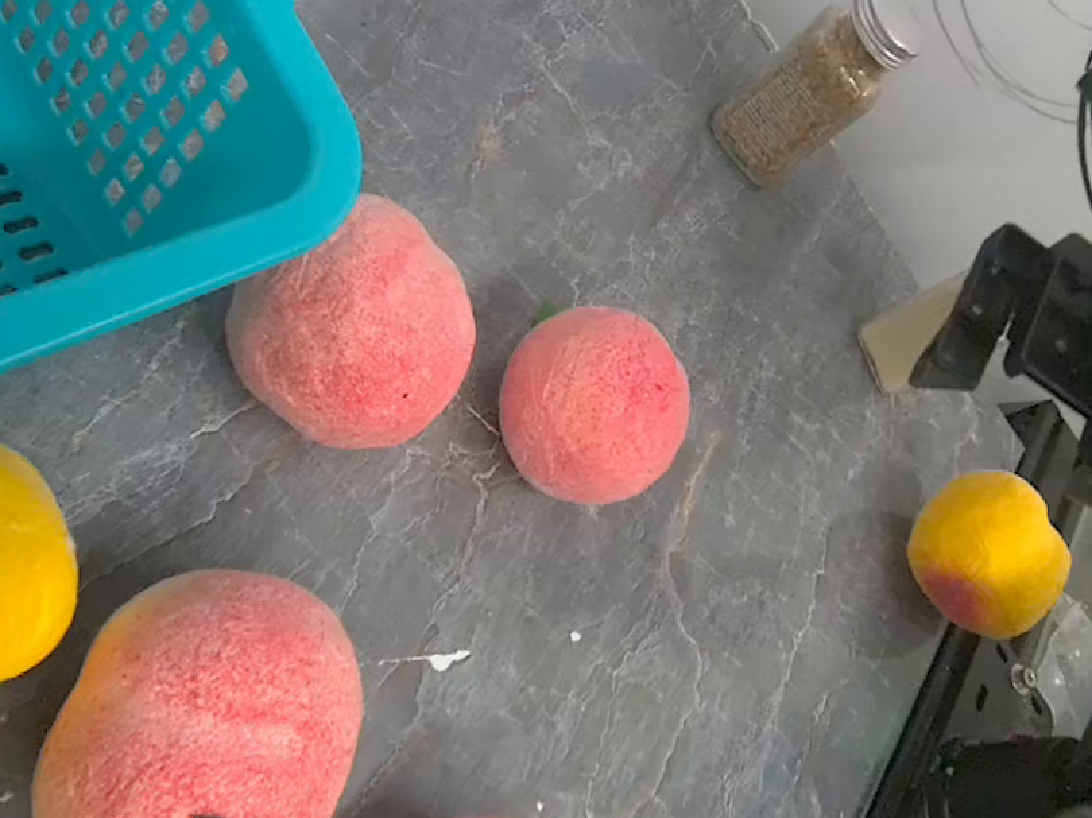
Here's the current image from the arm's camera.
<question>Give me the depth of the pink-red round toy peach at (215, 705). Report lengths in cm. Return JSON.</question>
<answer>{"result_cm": 21.0}</answer>
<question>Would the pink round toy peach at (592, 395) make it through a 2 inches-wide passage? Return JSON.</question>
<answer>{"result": false}</answer>
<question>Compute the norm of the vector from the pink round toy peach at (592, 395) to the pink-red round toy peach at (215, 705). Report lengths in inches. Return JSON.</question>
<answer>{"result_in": 6.0}</answer>
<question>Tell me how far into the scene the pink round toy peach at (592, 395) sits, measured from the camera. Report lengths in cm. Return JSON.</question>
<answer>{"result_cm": 32.3}</answer>
